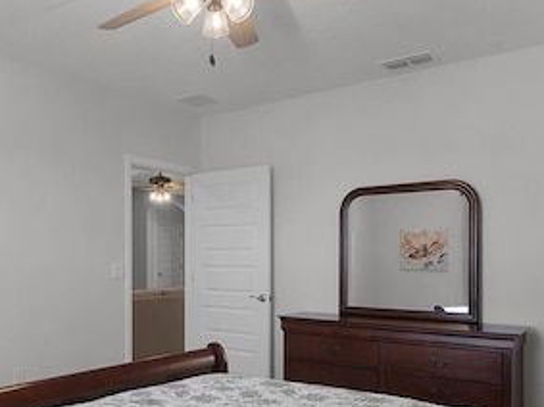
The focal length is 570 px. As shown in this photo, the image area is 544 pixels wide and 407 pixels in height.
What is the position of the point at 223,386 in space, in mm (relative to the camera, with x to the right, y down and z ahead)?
(-212, 783, 2360)

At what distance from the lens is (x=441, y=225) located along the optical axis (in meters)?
4.19

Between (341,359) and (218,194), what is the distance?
6.12 ft

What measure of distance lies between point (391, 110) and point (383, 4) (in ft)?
4.33

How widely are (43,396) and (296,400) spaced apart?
0.98 m

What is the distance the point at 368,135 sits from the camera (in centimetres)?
452

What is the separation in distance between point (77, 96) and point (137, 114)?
2.01ft

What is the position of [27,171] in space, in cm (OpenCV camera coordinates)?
(-168, -22, 371)

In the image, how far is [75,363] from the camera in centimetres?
388

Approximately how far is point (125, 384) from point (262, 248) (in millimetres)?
2540

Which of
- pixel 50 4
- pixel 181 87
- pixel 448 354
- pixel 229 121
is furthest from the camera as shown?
pixel 229 121

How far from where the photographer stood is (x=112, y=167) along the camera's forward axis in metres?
4.37

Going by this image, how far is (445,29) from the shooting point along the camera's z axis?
3.59m

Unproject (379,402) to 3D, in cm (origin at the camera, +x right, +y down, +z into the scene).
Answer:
(40, 78, 224)

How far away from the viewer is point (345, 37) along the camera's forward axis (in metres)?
3.60

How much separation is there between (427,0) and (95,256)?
2.73 metres

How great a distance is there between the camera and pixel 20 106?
3.70 m

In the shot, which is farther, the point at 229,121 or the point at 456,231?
the point at 229,121

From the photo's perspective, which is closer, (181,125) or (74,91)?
(74,91)

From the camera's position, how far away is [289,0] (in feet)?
10.1

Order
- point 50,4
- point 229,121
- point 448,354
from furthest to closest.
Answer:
point 229,121 → point 448,354 → point 50,4

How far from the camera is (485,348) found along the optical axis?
352cm
